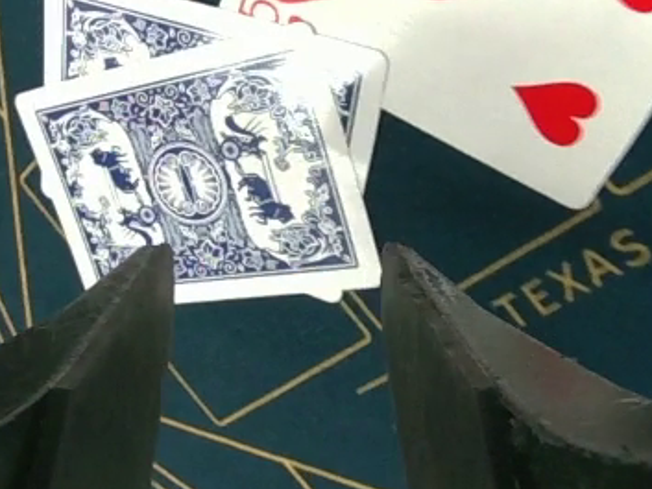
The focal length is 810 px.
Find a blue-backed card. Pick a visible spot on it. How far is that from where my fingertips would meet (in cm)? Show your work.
Where the fingertips would meet: at (268, 308), depth ≈ 14.8 cm
Blue-backed card: at (191, 141), depth ≈ 19.4 cm
Forward = object depth − fingertip depth = 19.4 − 14.8 = 4.6 cm
Right of the fingertips ≈ -1.9 cm
Down from the fingertips ≈ -3.2 cm
Straight-line distance = √(forward² + right² + down²) = √(4.6² + (-1.9)² + (-3.2)²) = 5.9 cm
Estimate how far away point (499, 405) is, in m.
0.08
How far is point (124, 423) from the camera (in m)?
0.11
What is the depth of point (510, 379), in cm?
8.4
